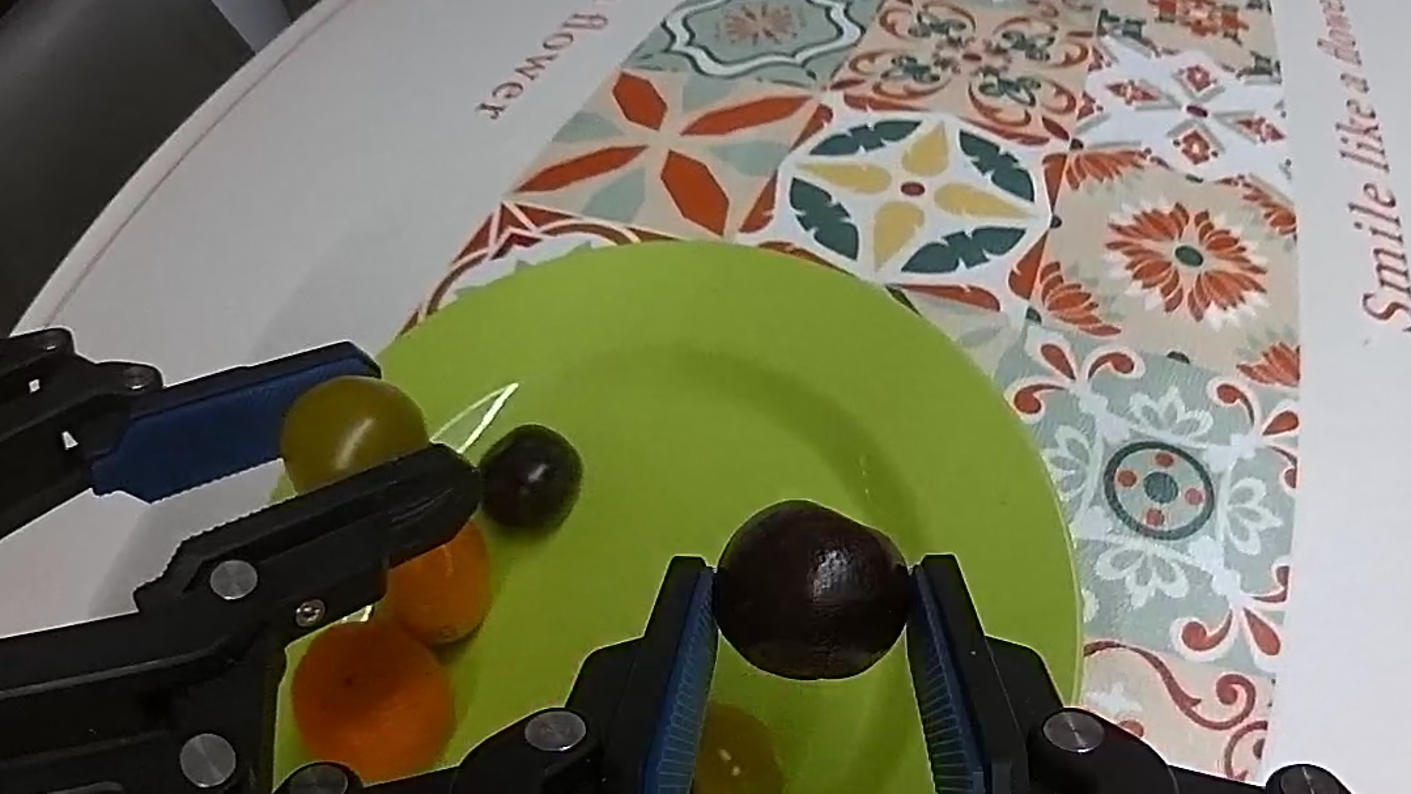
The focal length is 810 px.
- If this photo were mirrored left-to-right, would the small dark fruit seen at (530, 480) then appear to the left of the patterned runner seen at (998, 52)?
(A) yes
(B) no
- B
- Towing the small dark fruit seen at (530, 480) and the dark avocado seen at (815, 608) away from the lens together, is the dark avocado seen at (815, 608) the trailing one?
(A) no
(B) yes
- B
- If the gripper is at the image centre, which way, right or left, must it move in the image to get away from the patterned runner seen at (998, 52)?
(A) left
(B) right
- A
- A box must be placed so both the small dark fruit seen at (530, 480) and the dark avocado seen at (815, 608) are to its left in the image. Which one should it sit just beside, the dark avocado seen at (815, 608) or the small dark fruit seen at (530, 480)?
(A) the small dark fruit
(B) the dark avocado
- B
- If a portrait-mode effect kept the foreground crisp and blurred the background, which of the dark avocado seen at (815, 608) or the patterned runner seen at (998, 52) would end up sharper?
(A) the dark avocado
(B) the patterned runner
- A
